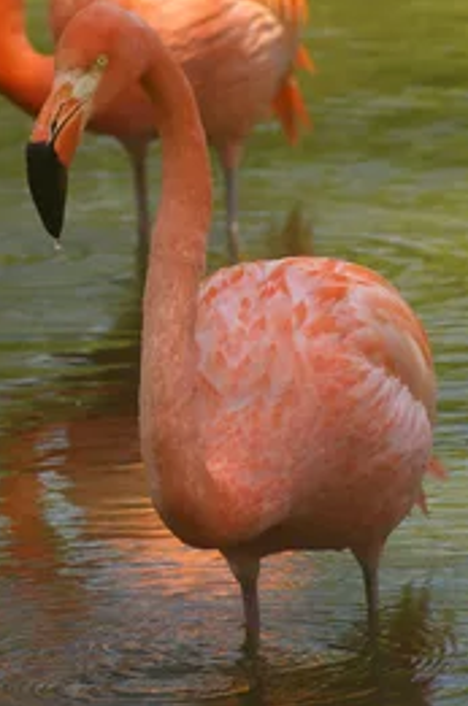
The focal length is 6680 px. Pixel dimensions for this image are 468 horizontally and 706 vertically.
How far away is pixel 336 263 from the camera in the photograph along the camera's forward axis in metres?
13.1

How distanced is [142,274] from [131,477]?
3557mm

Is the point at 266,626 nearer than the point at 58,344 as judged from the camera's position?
Yes

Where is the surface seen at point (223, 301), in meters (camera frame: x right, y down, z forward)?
(-0.02, -0.10, 12.42)

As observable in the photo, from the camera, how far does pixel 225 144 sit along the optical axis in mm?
19218

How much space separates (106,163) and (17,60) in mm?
3046

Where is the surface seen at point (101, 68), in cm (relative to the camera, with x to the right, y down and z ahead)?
(-23, -50, 1169)

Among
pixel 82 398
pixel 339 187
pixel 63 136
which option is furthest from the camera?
pixel 339 187

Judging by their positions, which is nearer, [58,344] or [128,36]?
[128,36]

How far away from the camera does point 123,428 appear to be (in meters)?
16.0

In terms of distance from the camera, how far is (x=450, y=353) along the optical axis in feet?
54.6

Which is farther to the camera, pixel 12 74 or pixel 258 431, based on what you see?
pixel 12 74

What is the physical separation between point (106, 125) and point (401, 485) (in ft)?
18.6

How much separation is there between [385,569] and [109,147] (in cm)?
831

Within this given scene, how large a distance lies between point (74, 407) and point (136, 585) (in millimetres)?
2828

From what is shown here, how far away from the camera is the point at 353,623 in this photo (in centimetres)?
1302

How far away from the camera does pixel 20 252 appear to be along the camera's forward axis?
19.1m

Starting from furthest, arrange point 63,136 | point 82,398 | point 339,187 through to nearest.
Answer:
point 339,187
point 82,398
point 63,136

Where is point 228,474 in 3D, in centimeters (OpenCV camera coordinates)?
(-1, 21, 1172)

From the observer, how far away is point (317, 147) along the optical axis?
68.9 feet

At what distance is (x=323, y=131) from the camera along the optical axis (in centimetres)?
2135

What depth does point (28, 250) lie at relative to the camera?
19.2 meters

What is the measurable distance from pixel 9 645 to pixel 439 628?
83cm
